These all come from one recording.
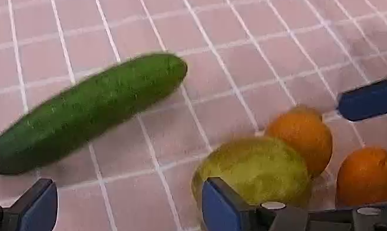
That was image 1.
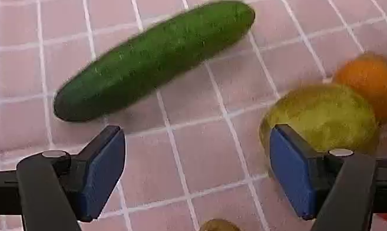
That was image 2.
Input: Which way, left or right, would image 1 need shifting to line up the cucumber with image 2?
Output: right
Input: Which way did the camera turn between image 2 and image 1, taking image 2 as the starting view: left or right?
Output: right
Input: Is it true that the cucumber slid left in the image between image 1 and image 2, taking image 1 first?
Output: no
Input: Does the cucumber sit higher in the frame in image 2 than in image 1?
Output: yes
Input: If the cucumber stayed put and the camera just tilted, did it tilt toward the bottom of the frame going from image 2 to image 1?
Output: no
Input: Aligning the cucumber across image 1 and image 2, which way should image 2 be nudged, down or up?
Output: down
